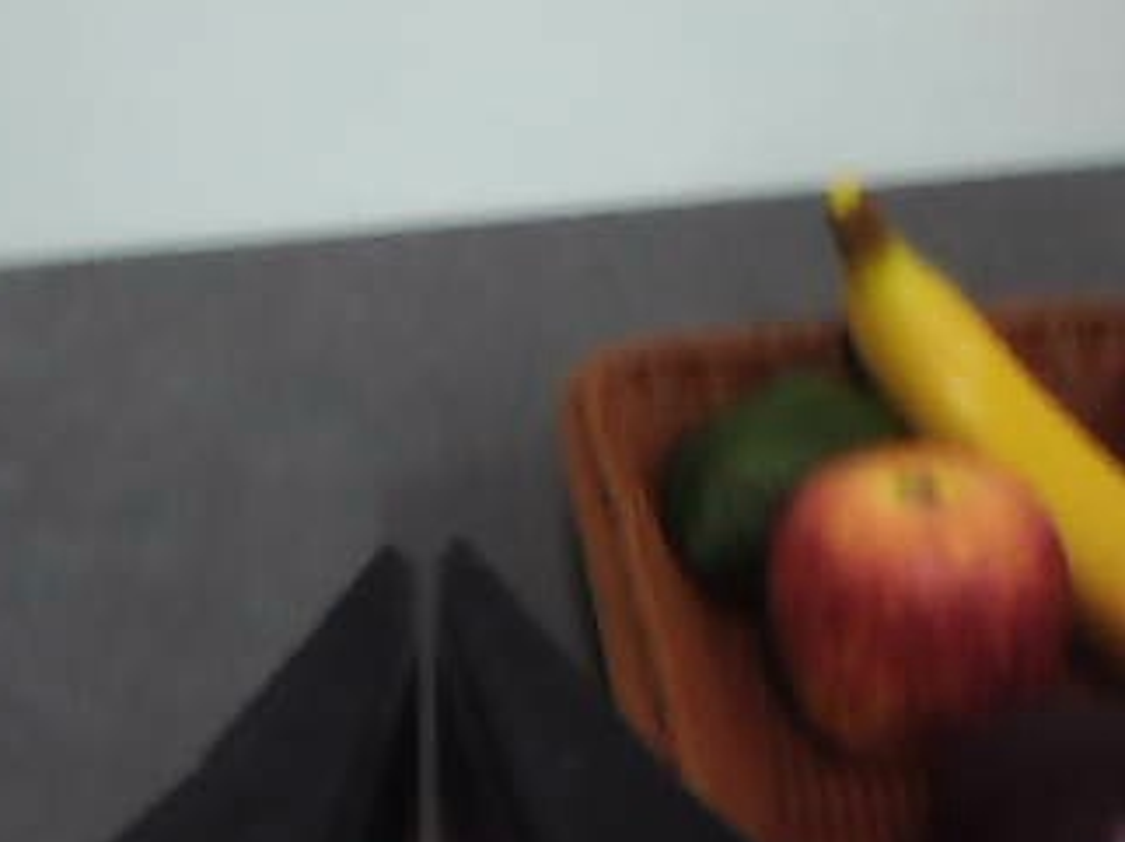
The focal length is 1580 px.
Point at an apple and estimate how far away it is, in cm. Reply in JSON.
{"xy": [917, 574], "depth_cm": 35.2}
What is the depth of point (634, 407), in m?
0.474
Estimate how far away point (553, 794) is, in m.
0.084
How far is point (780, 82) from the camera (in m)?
0.754
